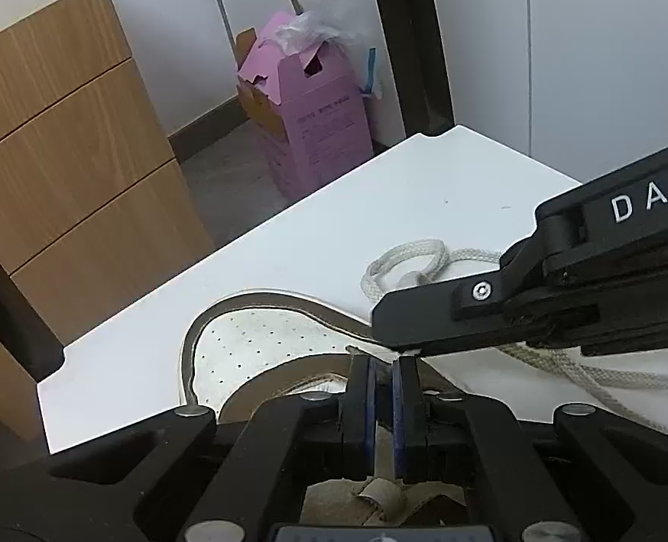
From where the picture was taken, pixel 35,176 is about 22.6 in away.
Pixel 266,217 appears at a camera distance of 40.4 in.
The vector from pixel 123,415 to pixel 384,257 has a length of 6.7 in.
Between pixel 384,257 and pixel 659,326, the object deeper in the scene is pixel 384,257.
A straight line from pixel 659,326 to pixel 0,299 would be 12.8 in long.
